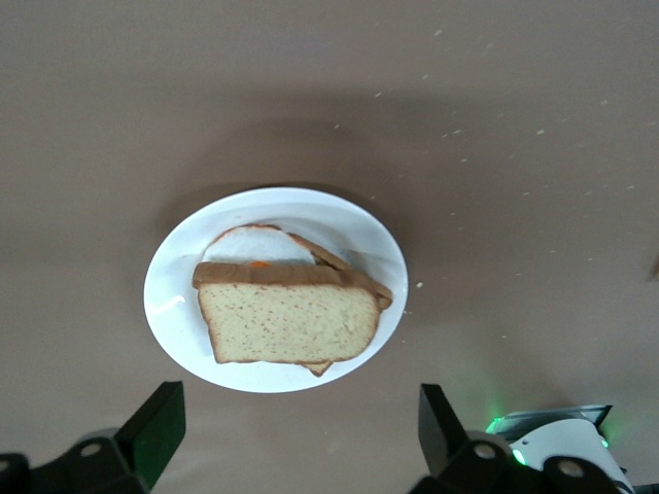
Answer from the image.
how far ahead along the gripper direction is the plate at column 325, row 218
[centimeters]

Estimated 16.4 cm.

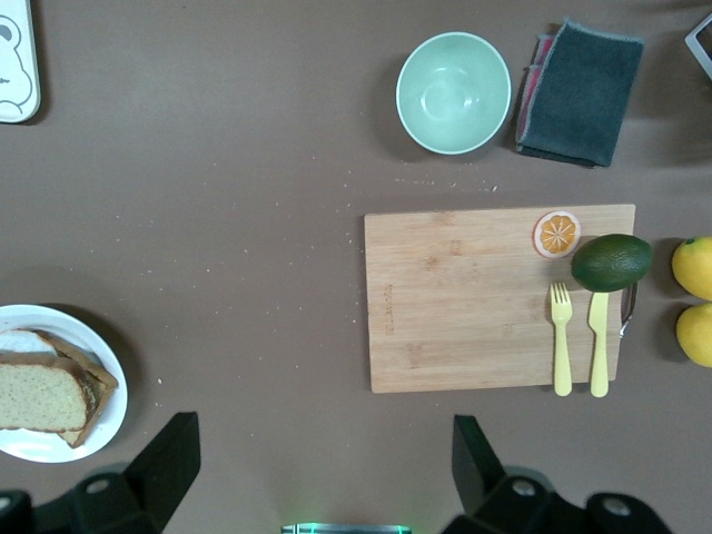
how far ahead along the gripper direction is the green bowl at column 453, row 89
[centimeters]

Estimated 34.2 cm.

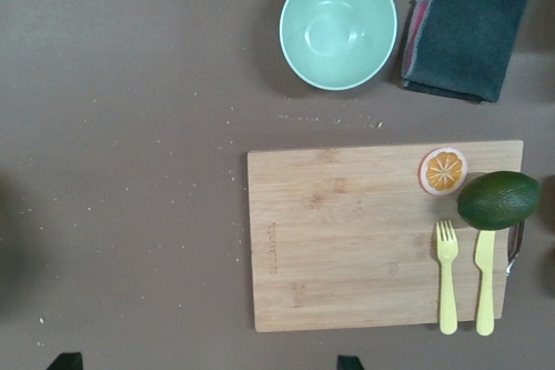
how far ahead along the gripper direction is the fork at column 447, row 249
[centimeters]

Estimated 35.7 cm.

